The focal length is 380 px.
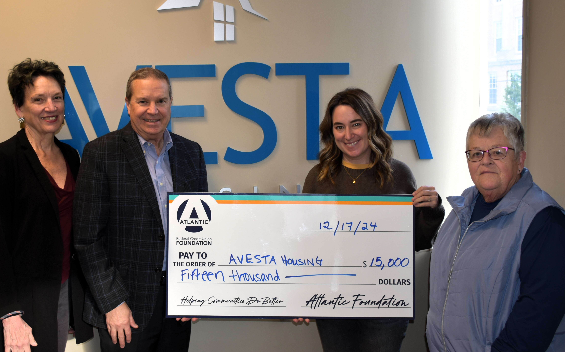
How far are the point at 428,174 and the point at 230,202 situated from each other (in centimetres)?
172

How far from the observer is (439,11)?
2810mm

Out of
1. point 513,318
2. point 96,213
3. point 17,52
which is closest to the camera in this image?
point 513,318

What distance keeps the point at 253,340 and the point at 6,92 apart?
8.31 ft

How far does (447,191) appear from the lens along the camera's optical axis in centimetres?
294

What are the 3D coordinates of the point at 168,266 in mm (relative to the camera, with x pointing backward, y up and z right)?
(-1866, -447, -559)

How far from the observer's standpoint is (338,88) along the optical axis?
279 centimetres

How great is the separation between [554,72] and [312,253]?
1.93m

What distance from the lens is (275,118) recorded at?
9.17 feet

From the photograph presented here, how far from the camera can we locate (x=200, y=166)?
2.10 metres

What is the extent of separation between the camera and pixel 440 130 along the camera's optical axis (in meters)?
2.88

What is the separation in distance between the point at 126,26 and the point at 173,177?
138 cm

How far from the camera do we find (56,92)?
1.92m

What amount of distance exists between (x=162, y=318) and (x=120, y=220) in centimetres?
55

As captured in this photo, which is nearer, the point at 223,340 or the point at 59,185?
the point at 59,185

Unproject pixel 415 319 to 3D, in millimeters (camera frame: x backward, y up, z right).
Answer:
(-2888, -1084, 1000)

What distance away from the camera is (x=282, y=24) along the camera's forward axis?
2721 mm

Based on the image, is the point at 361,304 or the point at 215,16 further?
the point at 215,16

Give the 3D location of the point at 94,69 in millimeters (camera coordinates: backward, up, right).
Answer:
(-2659, 753, -1330)

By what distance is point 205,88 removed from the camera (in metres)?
2.73

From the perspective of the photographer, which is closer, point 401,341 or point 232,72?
point 401,341

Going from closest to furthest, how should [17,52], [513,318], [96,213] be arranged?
[513,318] < [96,213] < [17,52]

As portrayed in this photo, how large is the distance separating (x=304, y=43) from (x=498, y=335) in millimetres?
2122
